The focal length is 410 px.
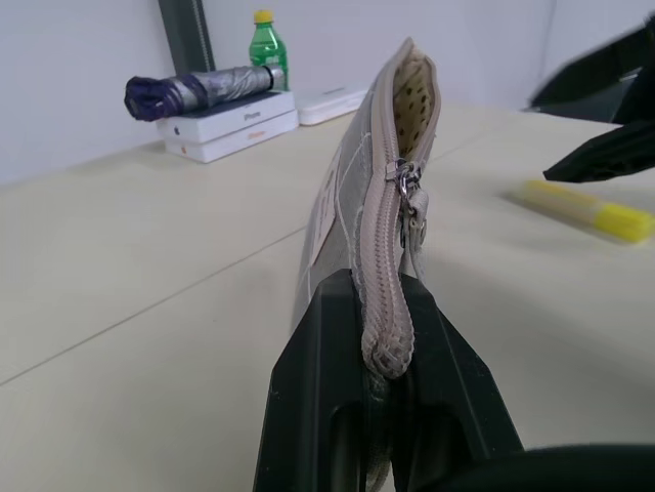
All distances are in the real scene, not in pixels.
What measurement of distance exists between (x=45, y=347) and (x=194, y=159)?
31.9 centimetres

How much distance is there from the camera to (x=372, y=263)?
7.2cm

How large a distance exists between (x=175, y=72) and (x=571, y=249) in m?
0.831

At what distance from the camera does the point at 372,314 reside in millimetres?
65

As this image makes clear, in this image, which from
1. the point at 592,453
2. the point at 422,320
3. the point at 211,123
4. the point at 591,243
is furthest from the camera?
the point at 211,123

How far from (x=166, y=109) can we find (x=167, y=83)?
0.101ft

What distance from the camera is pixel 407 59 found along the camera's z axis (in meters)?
0.125

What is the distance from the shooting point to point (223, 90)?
1.733 feet

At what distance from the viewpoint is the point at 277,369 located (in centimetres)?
6.2

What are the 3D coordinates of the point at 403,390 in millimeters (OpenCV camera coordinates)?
(12, 21, 60)

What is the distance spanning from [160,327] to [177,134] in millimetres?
325

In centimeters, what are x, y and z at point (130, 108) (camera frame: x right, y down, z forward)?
(-23.1, -16.5, 47.5)

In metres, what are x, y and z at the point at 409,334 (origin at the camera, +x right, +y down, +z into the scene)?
(0.013, 0.013, 0.062)

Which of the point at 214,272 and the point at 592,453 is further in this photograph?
the point at 214,272

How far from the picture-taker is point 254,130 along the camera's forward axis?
21.30 inches

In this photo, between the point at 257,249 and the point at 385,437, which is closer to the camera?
the point at 385,437

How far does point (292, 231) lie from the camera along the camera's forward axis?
1.127ft

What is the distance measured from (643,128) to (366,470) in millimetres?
264

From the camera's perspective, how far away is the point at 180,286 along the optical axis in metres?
0.289

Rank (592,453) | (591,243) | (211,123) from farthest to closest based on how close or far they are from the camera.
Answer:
(211,123) → (591,243) → (592,453)

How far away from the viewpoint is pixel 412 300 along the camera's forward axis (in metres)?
0.071

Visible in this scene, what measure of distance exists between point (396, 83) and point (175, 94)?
439mm
